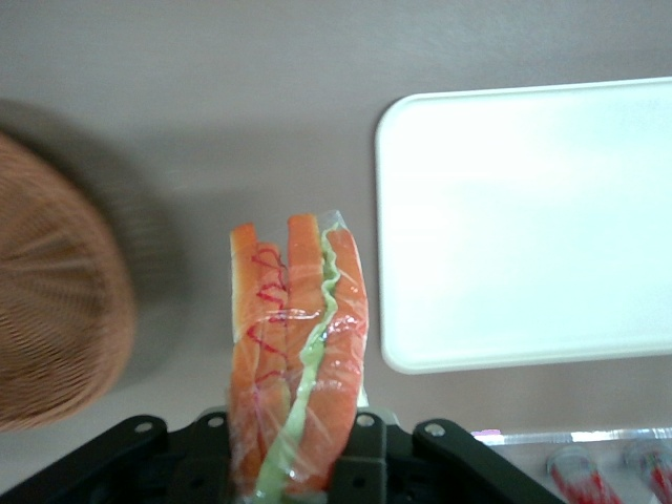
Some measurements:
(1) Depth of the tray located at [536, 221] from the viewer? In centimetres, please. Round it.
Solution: 36
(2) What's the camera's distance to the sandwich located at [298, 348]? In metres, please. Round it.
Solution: 0.11
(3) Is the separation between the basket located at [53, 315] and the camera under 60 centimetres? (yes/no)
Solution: yes
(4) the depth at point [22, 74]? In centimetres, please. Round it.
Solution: 31
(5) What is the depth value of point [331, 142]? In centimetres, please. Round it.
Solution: 33
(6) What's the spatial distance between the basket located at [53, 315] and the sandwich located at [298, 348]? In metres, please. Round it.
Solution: 0.36
